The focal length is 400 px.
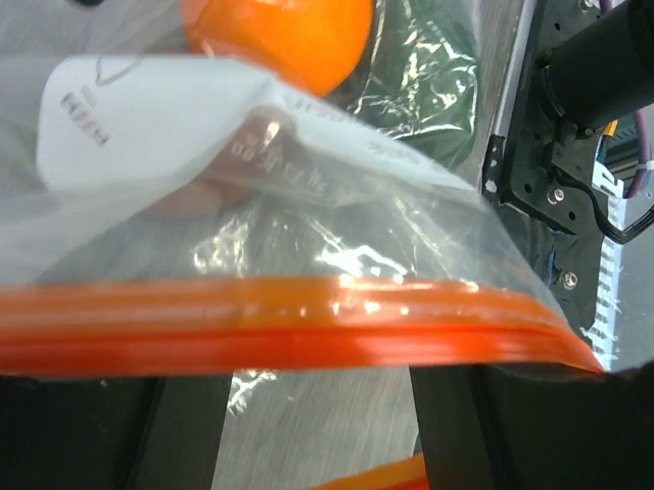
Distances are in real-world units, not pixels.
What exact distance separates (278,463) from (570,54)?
0.286 meters

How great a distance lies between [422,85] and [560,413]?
0.590 feet

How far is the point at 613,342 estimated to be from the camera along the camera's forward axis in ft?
0.873

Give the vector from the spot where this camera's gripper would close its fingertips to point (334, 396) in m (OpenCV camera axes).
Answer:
(0.006, 0.052, 0.034)

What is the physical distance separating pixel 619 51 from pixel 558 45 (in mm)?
70

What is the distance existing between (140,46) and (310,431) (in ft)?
0.618

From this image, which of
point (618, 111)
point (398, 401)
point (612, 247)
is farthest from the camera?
point (612, 247)

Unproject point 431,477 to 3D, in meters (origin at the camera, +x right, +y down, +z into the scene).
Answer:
(0.027, 0.061, 0.104)

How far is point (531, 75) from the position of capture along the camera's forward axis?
0.269 m

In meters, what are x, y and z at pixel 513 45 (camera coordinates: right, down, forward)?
(0.133, -0.144, 0.284)

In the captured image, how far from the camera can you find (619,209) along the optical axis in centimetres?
29.4

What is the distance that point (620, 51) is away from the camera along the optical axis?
8.85 inches

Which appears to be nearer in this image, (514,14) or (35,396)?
(35,396)

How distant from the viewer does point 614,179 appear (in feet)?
0.983

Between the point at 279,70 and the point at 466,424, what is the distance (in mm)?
140

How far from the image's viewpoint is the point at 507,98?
0.886ft

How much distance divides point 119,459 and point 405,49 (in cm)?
20.2

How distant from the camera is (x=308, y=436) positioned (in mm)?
176

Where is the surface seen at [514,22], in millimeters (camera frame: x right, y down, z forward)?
(137, -164, 289)

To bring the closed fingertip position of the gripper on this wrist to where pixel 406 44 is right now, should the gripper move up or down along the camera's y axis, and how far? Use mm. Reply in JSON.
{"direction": "up", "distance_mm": 118}

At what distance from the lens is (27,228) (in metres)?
0.146

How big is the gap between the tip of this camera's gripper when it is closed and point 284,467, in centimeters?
8.1

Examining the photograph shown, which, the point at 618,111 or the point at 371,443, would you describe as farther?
the point at 618,111

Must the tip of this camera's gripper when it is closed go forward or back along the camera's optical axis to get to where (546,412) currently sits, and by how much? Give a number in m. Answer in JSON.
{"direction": "back", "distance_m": 0.098}

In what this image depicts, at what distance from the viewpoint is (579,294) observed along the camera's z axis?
258 mm

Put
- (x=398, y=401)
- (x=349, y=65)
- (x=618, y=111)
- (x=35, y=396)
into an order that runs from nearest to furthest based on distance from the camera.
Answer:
1. (x=35, y=396)
2. (x=349, y=65)
3. (x=398, y=401)
4. (x=618, y=111)

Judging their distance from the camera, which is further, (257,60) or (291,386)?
(291,386)
